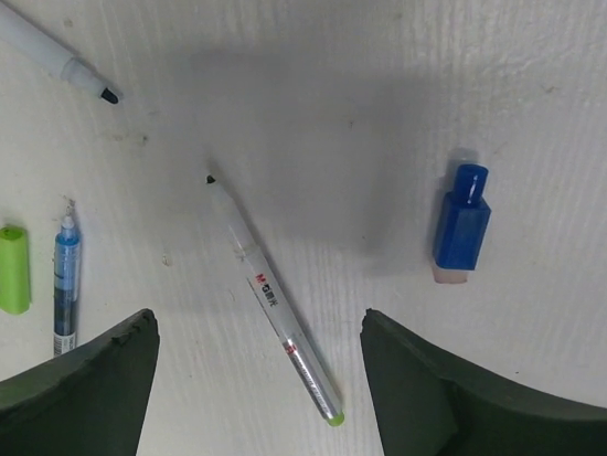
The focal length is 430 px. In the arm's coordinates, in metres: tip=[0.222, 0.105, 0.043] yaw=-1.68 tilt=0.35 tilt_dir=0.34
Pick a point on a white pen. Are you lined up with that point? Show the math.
White pen: at (264, 284)
Spot straight below the gripper: (269, 284)
Offset right in the image ~ -0.002 m
Offset up in the image ~ 0.000 m
Image right, in the arm's axes = (cos(yaw), sin(yaw)) = (cos(-1.68), sin(-1.68)) = (-0.109, -0.994)
Image up, in the arm's axes = (-sin(yaw), cos(yaw)) = (0.994, -0.109)
Move = offset right * image right + offset up * image up = -0.002 * (-0.109, -0.994) + 0.000 * (0.994, -0.109) = (0.000, 0.002) m
Goal = tip + move = (0.222, 0.105) + (0.000, 0.002) = (0.222, 0.107) m
Length of the move = sqrt(0.000**2 + 0.002**2) = 0.002 m
Lined up (within 0.02 m)? 0.002 < 0.02, so yes
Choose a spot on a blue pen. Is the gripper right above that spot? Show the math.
Blue pen: at (67, 242)
Spot straight below the gripper: (269, 284)
Offset right in the image ~ -0.080 m
Offset up in the image ~ 0.012 m
Image right, in the arm's axes = (cos(yaw), sin(yaw)) = (cos(-1.68), sin(-1.68)) = (-0.109, -0.994)
Image up, in the arm's axes = (-sin(yaw), cos(yaw)) = (0.994, -0.109)
Move = offset right * image right + offset up * image up = -0.080 * (-0.109, -0.994) + 0.012 * (0.994, -0.109) = (0.021, 0.078) m
Goal = tip + move = (0.222, 0.105) + (0.021, 0.078) = (0.243, 0.183) m
Length of the move = sqrt(0.021**2 + 0.078**2) = 0.081 m
Lined up (within 0.02 m)? 0.081 >= 0.02, so no
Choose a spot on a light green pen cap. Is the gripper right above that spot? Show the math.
Light green pen cap: at (9, 260)
Spot straight below the gripper: (269, 284)
Offset right in the image ~ -0.107 m
Offset up in the image ~ 0.003 m
Image right, in the arm's axes = (cos(yaw), sin(yaw)) = (cos(-1.68), sin(-1.68)) = (-0.109, -0.994)
Image up, in the arm's axes = (-sin(yaw), cos(yaw)) = (0.994, -0.109)
Move = offset right * image right + offset up * image up = -0.107 * (-0.109, -0.994) + 0.003 * (0.994, -0.109) = (0.015, 0.106) m
Goal = tip + move = (0.222, 0.105) + (0.015, 0.106) = (0.237, 0.211) m
Length of the move = sqrt(0.015**2 + 0.106**2) = 0.107 m
Lined up (within 0.02 m)? 0.107 >= 0.02, so no
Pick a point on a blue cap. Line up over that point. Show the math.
Blue cap: at (465, 215)
Spot straight below the gripper: (269, 284)
Offset right in the image ~ 0.062 m
Offset up in the image ~ 0.038 m
Image right, in the arm's axes = (cos(yaw), sin(yaw)) = (cos(-1.68), sin(-1.68)) = (-0.109, -0.994)
Image up, in the arm's axes = (-sin(yaw), cos(yaw)) = (0.994, -0.109)
Move = offset right * image right + offset up * image up = 0.062 * (-0.109, -0.994) + 0.038 * (0.994, -0.109) = (0.031, -0.066) m
Goal = tip + move = (0.222, 0.105) + (0.031, -0.066) = (0.253, 0.039) m
Length of the move = sqrt(0.031**2 + (-0.066)**2) = 0.073 m
Lined up before the move (within 0.02 m)? 0.073 >= 0.02, so no
